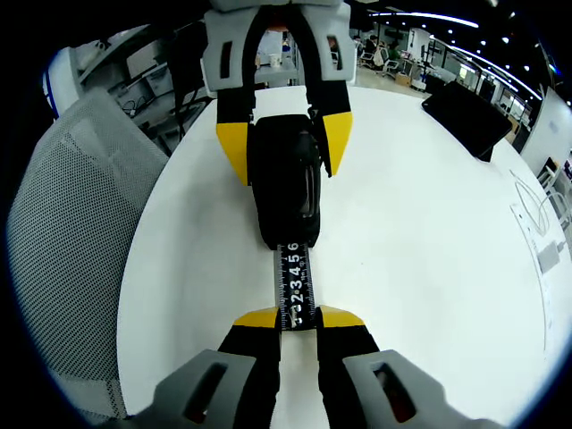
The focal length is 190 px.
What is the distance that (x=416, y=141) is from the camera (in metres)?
0.248

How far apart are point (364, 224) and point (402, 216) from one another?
0.147ft

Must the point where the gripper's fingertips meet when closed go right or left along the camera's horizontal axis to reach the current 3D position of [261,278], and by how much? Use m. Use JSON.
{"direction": "left", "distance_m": 0.028}

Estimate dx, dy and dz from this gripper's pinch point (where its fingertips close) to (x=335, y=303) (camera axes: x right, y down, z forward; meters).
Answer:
(0.027, -0.001, 0.000)

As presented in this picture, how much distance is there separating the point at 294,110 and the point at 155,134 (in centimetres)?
138.0

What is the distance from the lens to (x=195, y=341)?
10.9cm

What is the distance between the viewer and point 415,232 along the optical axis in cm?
15.4

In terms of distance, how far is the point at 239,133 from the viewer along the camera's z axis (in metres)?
0.108

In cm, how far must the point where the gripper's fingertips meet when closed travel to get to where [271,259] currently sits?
4.3

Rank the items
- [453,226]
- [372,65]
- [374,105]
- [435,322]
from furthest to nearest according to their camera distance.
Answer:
[372,65]
[374,105]
[453,226]
[435,322]

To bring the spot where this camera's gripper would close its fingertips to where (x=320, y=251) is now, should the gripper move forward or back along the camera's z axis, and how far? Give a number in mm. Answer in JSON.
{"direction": "forward", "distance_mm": 25}

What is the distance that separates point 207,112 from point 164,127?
3.912 ft

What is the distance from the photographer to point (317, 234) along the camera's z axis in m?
0.142

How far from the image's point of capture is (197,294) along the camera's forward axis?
0.430 feet

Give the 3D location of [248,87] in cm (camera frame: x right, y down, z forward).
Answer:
(-2.8, -8.1, 9.3)

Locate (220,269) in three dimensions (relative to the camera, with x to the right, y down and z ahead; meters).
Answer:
(-0.060, 0.041, 0.144)

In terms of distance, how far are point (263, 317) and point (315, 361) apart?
57 millimetres

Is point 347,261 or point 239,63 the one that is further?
point 347,261

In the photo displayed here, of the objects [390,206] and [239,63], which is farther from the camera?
[390,206]

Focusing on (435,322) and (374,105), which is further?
(374,105)

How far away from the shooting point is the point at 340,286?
0.133m

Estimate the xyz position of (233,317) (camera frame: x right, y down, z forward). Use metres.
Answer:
(-0.044, 0.072, 0.121)

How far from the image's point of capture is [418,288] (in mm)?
125

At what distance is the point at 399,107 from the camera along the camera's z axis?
1.103 feet

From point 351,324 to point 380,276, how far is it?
6.7 cm

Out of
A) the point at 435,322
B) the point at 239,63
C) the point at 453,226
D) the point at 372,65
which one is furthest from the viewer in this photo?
the point at 372,65

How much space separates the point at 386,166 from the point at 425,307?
167 mm
